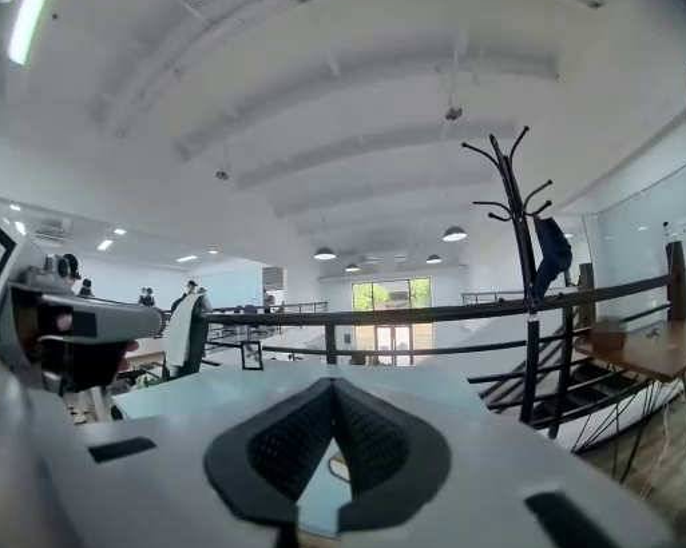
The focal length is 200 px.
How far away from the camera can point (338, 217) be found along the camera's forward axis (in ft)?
17.772

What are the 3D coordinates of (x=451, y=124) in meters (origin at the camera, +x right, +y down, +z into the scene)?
(1.729, -2.353, 2.572)

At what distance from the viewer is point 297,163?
3444mm

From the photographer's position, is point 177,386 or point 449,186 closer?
point 177,386

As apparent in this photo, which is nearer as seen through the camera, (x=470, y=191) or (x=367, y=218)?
(x=470, y=191)

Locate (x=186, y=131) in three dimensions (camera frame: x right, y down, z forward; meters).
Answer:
(-2.301, -2.168, 2.150)

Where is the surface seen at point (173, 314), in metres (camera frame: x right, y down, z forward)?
(-1.115, 0.264, 1.056)

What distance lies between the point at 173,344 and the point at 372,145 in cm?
372.1

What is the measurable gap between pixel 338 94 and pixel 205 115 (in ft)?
6.082

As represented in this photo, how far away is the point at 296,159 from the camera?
3328mm

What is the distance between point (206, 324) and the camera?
1096mm

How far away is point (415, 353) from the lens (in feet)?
3.445

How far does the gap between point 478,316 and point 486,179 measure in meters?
4.362

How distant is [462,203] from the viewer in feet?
15.465

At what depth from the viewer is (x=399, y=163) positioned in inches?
140.08

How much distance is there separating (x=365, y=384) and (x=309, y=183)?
418.0 cm

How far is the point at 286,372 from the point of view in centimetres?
89.9

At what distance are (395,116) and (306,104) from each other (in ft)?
4.251

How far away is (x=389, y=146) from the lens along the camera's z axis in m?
3.080

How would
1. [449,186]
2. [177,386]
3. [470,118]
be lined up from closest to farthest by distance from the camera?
[177,386]
[470,118]
[449,186]

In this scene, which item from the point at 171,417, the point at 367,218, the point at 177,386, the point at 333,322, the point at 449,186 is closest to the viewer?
the point at 171,417

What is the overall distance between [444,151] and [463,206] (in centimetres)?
213.7

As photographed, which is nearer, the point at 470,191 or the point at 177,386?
the point at 177,386
